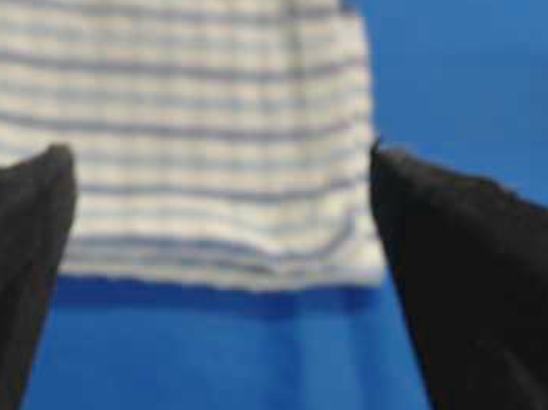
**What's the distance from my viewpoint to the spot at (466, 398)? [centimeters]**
12.8

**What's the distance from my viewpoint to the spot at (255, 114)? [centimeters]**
39.0

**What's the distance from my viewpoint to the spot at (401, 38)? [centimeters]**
42.7

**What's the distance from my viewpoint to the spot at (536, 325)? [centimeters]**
9.7

